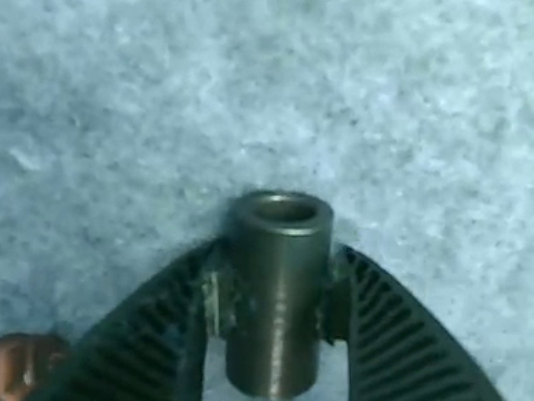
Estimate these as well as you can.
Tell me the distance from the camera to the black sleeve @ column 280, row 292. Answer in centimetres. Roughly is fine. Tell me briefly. The depth at the black sleeve @ column 280, row 292 is 11cm.
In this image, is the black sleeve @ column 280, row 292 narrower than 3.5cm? yes
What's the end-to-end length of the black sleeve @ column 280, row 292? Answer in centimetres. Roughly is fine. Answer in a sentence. Taking its longest dimension, the black sleeve @ column 280, row 292 measures about 4cm.
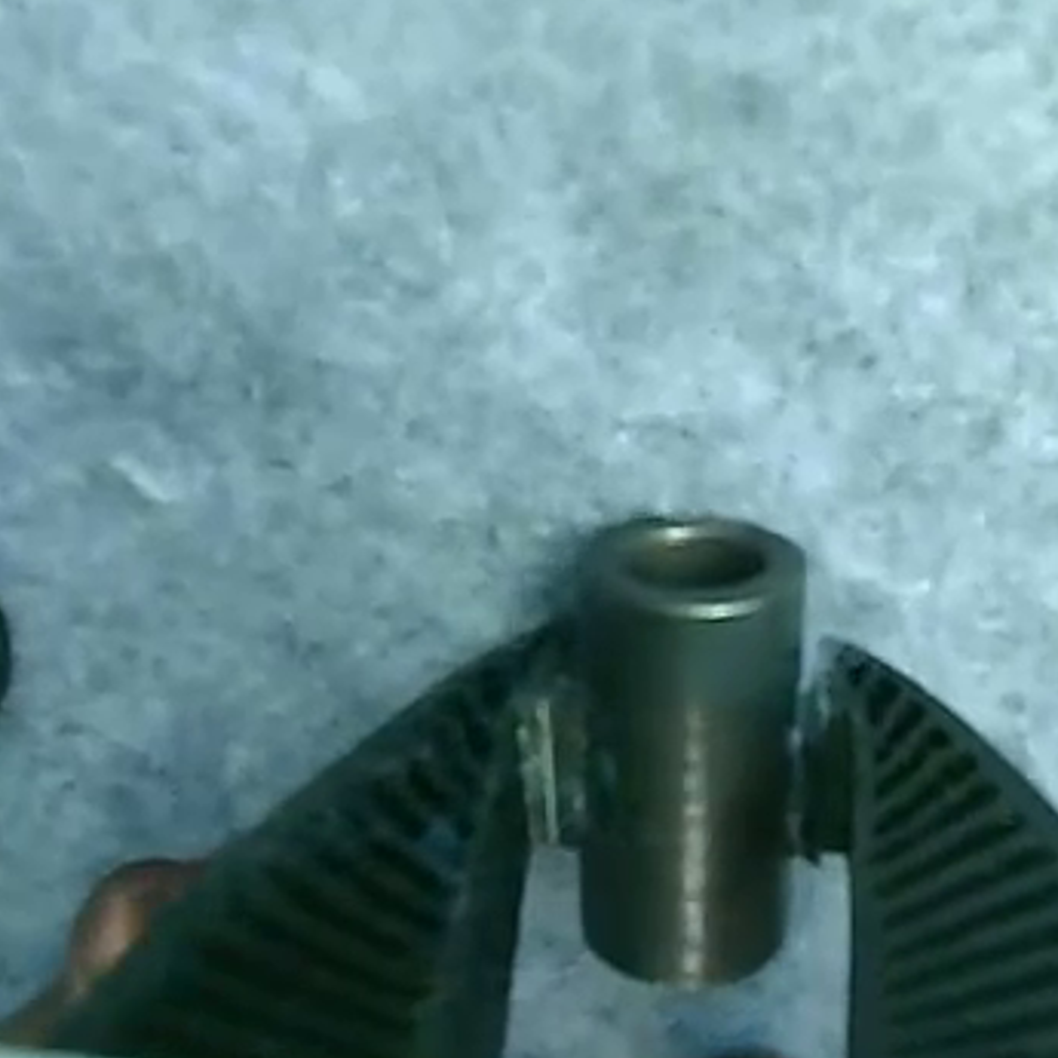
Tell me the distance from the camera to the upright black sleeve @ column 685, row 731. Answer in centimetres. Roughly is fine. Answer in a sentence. The depth at the upright black sleeve @ column 685, row 731 is 10cm.
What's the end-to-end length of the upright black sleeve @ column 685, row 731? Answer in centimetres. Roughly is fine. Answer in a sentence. Taking its longest dimension, the upright black sleeve @ column 685, row 731 measures about 4cm.
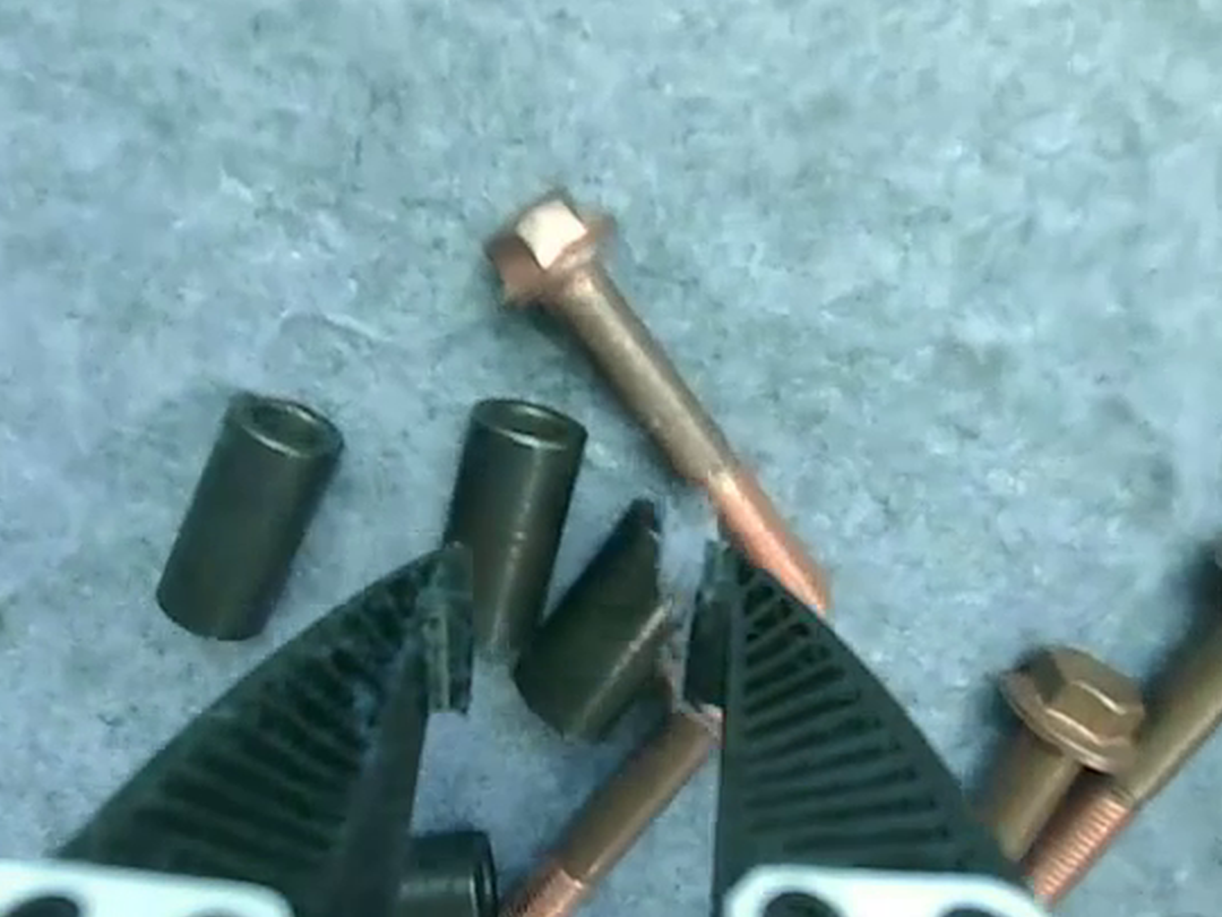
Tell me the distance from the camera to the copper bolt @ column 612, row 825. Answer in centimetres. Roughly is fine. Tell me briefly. The depth at the copper bolt @ column 612, row 825 is 16cm.
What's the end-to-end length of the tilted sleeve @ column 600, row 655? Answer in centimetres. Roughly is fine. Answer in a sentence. Taking its longest dimension, the tilted sleeve @ column 600, row 655 measures about 3cm.
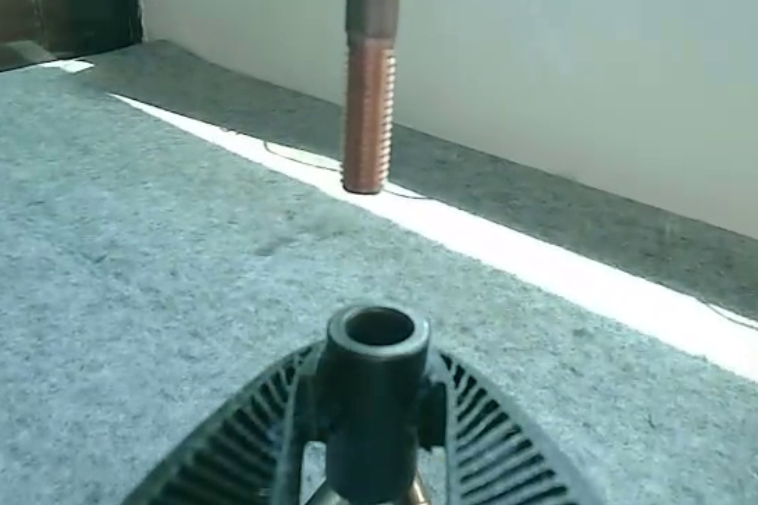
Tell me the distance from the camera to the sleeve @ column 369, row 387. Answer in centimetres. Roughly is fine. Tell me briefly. The depth at the sleeve @ column 369, row 387 is 11cm.
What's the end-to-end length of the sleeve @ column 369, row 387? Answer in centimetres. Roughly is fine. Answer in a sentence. Taking its longest dimension, the sleeve @ column 369, row 387 measures about 4cm.
